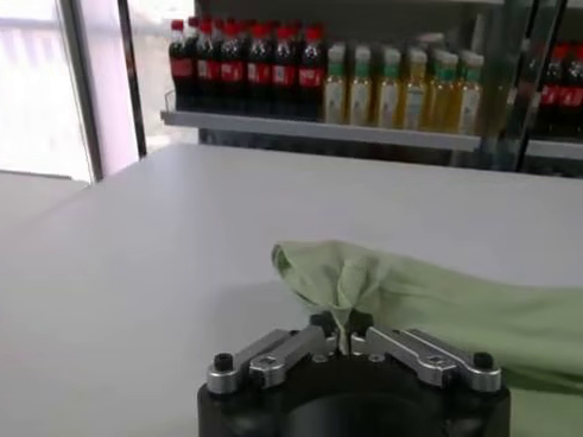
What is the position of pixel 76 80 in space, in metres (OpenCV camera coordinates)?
(-0.947, -0.611, 1.795)

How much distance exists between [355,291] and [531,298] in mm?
129

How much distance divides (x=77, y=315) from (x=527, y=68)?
99.6cm

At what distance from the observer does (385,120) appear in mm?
1062

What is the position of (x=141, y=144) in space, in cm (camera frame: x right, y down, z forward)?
(-40.7, -20.2, 110.1)

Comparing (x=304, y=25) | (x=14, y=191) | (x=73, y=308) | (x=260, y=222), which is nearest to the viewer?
(x=73, y=308)

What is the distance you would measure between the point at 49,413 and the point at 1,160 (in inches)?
92.03

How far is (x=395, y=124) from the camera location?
106.8 cm

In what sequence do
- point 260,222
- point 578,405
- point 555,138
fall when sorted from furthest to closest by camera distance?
point 555,138 → point 260,222 → point 578,405

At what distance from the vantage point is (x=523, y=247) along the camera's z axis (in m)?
0.365

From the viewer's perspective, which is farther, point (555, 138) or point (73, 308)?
point (555, 138)

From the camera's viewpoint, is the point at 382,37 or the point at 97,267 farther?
the point at 382,37

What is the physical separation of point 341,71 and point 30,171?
179.5 cm

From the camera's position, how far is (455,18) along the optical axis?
1235 mm

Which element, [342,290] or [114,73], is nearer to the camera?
[342,290]

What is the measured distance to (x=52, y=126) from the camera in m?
1.955

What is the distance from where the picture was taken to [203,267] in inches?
12.74

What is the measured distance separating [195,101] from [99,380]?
3.336 ft

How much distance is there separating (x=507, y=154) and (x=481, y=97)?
17.5 cm

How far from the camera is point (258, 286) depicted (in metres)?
0.302

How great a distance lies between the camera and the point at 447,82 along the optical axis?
3.321ft

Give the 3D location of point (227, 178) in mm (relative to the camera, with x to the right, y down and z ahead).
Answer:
(-79, -50, 500)

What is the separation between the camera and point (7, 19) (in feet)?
5.863
